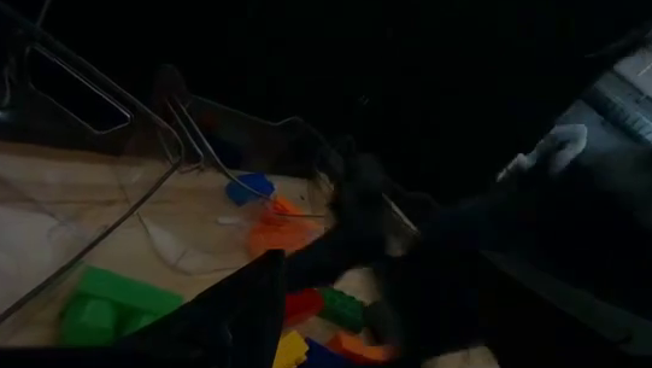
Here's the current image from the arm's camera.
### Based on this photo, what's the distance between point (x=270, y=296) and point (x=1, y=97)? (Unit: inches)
About 13.3 inches

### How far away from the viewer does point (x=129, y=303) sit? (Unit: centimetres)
About 25.6 centimetres

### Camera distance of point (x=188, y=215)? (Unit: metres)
About 0.412 metres

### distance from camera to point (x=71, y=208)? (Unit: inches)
About 12.7 inches

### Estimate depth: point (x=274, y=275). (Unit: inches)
About 3.5 inches

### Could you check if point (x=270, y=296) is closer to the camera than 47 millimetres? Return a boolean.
False

